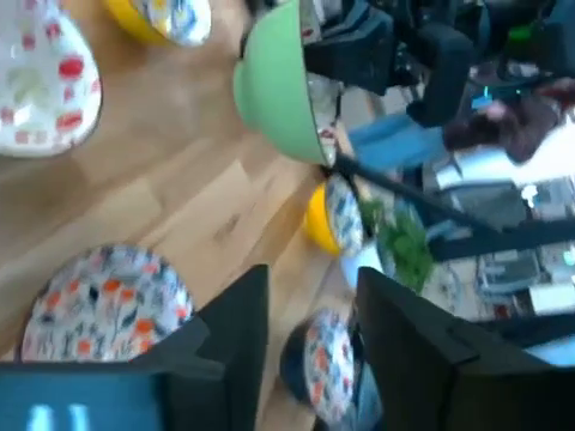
Input: If this photo were printed as a transparency, would the strawberry-patterned bowl located at x=0, y=77 appear on the right or left when viewed face-down? Answer in JSON.
Output: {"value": "right"}
Input: For the longest reach from an image edge to the strawberry-patterned bowl located at x=0, y=77, should the arm enter from the right or left edge? Answer in JSON.
Output: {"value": "right"}
